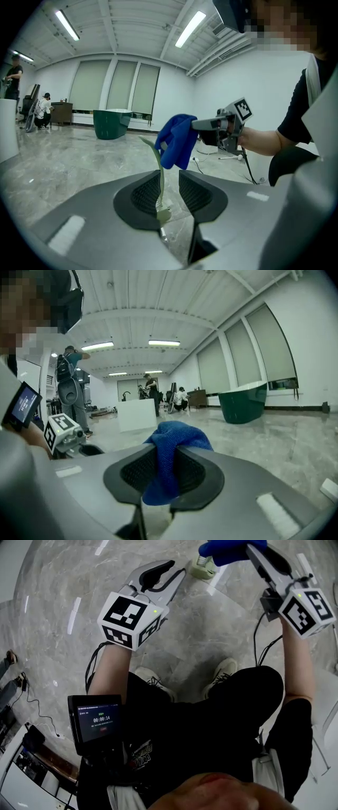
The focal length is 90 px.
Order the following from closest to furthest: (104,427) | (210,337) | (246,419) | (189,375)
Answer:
(246,419) → (104,427) → (210,337) → (189,375)

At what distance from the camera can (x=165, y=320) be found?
201.9 centimetres

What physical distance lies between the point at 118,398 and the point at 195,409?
5.304 metres

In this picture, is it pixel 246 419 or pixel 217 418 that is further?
pixel 217 418

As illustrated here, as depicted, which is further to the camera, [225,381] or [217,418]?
[225,381]

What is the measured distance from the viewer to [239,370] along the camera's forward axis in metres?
2.157

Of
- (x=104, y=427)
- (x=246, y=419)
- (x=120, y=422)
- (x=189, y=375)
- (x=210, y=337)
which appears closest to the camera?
(x=246, y=419)

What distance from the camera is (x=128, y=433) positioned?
1442 mm

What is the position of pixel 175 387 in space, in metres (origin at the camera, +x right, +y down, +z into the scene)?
(0.440, -1.268, 6.158)

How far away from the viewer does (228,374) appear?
95.40 inches

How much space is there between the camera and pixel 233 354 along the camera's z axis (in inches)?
85.35

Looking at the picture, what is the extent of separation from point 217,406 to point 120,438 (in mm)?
3230

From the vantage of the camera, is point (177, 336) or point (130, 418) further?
point (177, 336)

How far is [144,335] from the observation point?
100.49 inches

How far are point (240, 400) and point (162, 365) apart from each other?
5.311m

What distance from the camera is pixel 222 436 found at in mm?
956

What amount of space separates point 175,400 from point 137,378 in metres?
4.088

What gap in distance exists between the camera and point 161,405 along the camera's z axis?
566.2cm

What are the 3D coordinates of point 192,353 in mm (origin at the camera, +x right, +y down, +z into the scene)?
(1193, -2551, 3895)

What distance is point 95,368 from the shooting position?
4.058 meters

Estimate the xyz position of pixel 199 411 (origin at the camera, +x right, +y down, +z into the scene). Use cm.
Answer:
(101.2, 23.0, 289.0)

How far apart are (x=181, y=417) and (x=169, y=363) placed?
432.2 cm

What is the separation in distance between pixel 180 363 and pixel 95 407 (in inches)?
266.10
